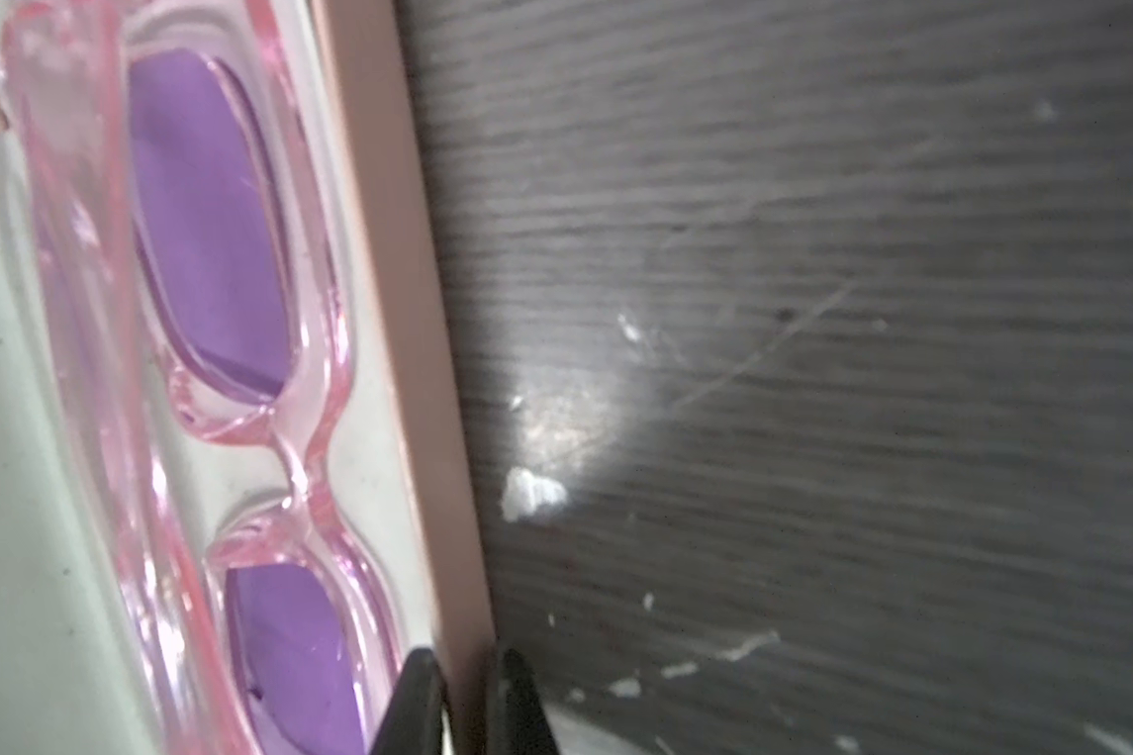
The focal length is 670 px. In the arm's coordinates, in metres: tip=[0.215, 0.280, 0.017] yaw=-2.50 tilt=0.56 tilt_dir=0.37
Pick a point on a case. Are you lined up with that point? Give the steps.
Case: at (2, 504)
Spot straight below the gripper: (492, 677)
Offset right in the picture ≈ -0.091 m
Offset up in the picture ≈ 0.007 m
Picture right, in the arm's axes = (cos(yaw), sin(yaw)) = (cos(-2.50), sin(-2.50)) = (-0.801, -0.598)
Picture up, in the arm's axes = (-sin(yaw), cos(yaw)) = (0.598, -0.801)
Move = offset right · picture right + offset up · picture up = -0.091 · (-0.801, -0.598) + 0.007 · (0.598, -0.801) = (0.077, 0.049) m
Goal = tip + move = (0.215, 0.280) + (0.077, 0.049) = (0.292, 0.329) m
Distance to move = √(0.077² + 0.049²) = 0.091 m
Lined up (within 0.02 m)? 0.091 ≥ 0.02, so no
